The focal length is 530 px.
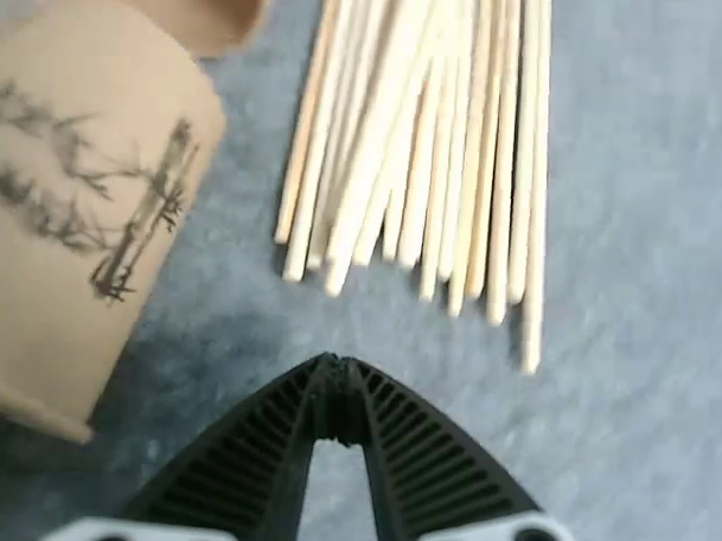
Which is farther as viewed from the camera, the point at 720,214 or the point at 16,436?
the point at 720,214

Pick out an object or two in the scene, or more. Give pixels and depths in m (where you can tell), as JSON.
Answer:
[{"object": "cup", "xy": [82, 207]}, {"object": "chopsticks", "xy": [425, 147], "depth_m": 0.178}]

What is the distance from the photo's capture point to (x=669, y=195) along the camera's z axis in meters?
0.201

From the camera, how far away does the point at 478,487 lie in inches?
3.39

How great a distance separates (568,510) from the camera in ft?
0.518

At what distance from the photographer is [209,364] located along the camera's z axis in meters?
0.148

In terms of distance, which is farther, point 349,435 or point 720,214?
point 720,214

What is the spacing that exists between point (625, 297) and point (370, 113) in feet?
0.356

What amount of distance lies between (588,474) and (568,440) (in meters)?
0.011

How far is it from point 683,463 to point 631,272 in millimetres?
65

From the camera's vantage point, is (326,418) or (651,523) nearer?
(326,418)

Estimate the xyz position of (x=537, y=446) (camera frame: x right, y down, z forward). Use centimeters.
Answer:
(5.4, 5.4, 16.1)

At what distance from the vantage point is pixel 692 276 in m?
0.193

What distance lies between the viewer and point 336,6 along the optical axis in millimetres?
190

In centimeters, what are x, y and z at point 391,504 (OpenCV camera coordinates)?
(0.5, 3.6, 8.3)

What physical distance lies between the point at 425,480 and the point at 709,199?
18.4 centimetres

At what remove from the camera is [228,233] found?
0.161 metres

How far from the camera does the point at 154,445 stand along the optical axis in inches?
5.48
